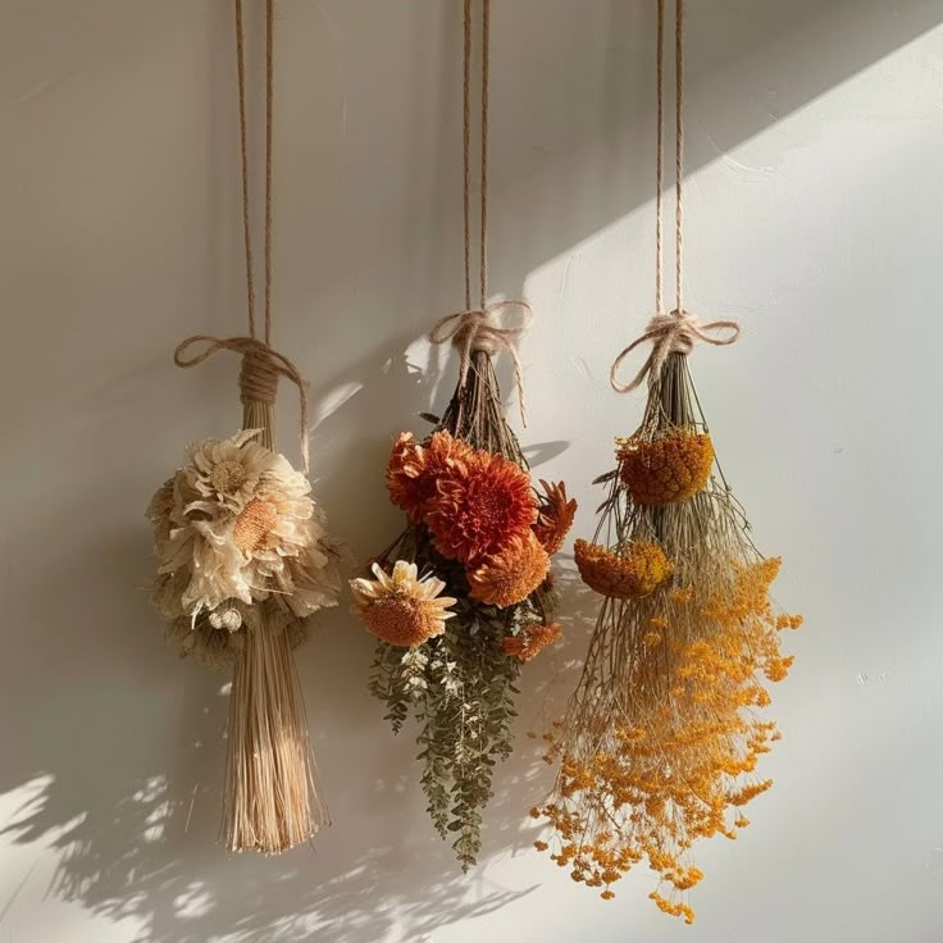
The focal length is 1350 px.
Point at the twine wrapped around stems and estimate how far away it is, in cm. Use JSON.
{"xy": [670, 342], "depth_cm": 95.6}
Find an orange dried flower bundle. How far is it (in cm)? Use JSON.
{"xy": [666, 664], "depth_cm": 93.8}
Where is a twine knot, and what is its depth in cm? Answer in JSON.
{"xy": [253, 373], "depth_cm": 94.3}
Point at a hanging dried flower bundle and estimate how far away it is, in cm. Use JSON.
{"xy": [463, 595], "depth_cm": 94.2}
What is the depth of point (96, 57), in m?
0.944
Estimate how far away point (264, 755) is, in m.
0.931
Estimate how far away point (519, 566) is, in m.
0.891
